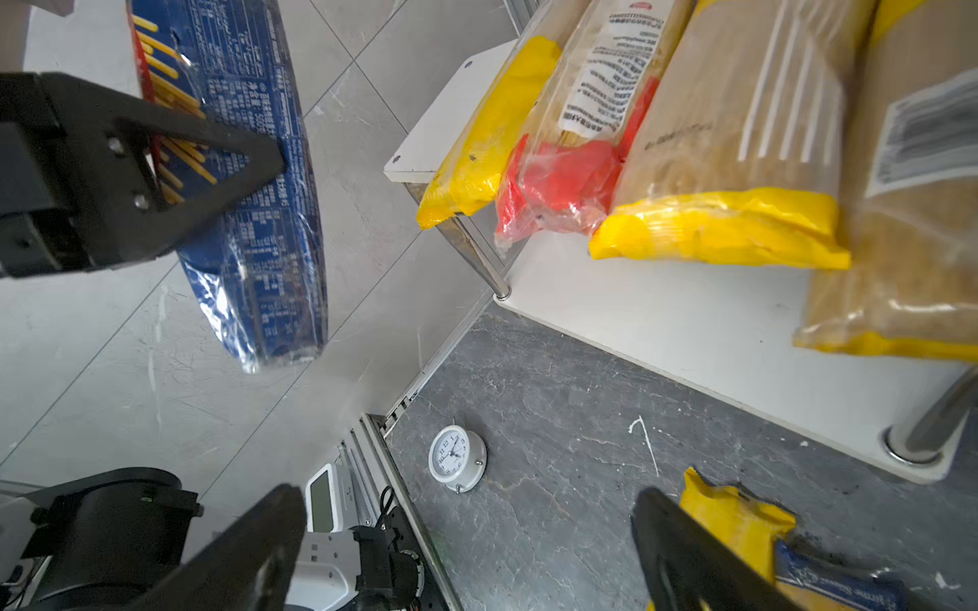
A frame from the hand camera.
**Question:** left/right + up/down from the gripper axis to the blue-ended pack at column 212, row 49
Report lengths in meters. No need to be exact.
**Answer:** Left 0.12 m, up 0.12 m.

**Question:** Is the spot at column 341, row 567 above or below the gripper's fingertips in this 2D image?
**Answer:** Below.

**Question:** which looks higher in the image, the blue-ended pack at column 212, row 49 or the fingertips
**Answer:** The blue-ended pack at column 212, row 49.

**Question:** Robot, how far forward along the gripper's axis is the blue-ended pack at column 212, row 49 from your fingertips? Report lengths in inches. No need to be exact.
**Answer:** Around 6 in.

